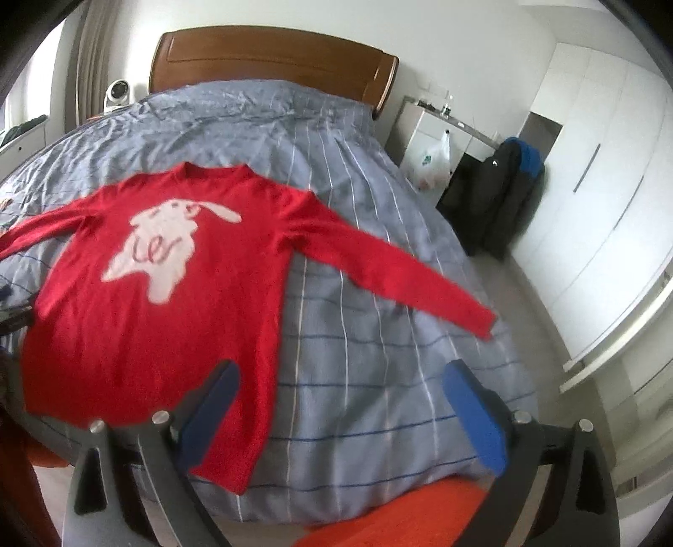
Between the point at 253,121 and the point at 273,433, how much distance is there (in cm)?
105.1

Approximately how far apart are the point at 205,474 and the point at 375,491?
0.154m

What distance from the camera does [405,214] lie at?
1.642ft

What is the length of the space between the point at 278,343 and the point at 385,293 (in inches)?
6.54

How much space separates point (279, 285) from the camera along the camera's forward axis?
0.289 meters

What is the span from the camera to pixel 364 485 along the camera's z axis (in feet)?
0.614

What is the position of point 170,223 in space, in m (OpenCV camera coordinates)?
(-0.241, -0.094, 0.305)

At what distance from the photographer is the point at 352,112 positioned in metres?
1.251

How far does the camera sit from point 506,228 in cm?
159.2

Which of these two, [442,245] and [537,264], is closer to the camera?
[442,245]

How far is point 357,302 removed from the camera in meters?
0.323

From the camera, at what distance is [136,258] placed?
24.5 centimetres

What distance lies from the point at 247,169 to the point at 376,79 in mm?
1580

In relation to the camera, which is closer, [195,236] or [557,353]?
[195,236]

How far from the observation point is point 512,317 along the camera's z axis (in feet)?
4.610

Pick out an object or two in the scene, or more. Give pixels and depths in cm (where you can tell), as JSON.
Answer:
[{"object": "headboard", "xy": [269, 63]}, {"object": "red sweater", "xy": [160, 303], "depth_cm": 22.2}, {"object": "bed", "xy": [400, 358], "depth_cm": 28.3}]

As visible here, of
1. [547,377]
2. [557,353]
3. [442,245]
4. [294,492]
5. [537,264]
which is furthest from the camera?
[537,264]

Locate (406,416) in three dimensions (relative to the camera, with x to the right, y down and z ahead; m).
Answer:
(0.066, 0.125, 0.228)
